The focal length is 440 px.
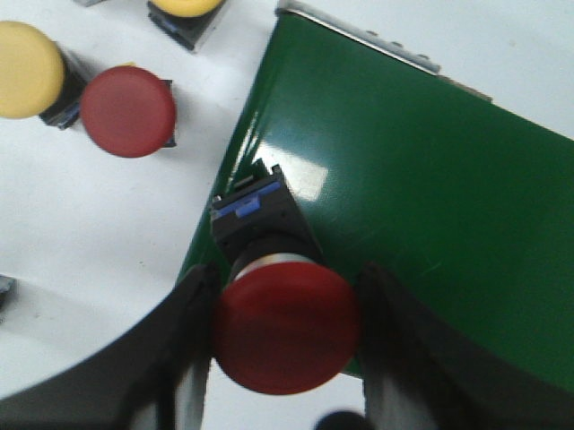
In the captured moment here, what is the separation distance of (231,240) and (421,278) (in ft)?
0.394

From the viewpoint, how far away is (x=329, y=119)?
0.672ft

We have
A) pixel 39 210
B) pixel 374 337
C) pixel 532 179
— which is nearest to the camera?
pixel 374 337

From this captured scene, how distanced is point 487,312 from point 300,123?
0.454 ft

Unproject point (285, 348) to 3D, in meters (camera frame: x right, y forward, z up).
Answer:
(-0.001, 0.110, -0.039)

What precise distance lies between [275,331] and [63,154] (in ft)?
0.654

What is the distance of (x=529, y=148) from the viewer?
0.731ft

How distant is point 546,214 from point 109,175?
0.240m

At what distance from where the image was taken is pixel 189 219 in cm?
26.8

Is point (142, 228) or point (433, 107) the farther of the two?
point (142, 228)

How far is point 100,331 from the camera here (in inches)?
10.60

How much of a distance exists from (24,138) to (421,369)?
24.9 cm

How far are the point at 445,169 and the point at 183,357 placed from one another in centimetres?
16.9

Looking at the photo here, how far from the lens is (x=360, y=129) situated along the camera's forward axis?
208 millimetres

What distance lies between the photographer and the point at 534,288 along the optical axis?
0.764 ft

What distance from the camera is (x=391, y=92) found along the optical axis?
208mm

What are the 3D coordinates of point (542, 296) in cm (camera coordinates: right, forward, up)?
(13.4, 23.4, -5.4)

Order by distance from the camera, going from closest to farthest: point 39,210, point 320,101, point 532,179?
point 320,101, point 532,179, point 39,210

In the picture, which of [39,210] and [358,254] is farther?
[39,210]

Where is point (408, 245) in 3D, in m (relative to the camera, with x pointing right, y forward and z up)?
(0.060, 0.219, -0.025)

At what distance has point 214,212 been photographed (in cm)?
15.4

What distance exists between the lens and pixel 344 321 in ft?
0.369

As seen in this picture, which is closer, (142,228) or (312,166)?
(312,166)
